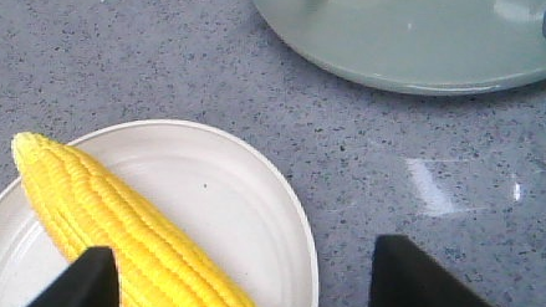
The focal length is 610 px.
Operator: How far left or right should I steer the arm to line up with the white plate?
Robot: Something like 17 mm to the left.
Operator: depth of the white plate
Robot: The depth is 344 mm.
